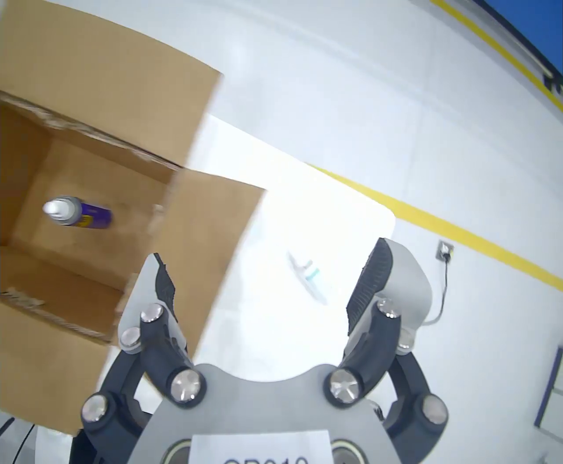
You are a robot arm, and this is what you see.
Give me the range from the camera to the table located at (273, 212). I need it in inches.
17.4 inches.
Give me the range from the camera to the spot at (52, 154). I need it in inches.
13.6 inches.
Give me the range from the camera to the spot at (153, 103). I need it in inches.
9.5 inches.
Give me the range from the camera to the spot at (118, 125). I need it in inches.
9.5 inches.
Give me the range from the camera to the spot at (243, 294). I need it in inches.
16.8 inches.
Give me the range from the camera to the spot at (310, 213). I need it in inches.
18.0 inches.
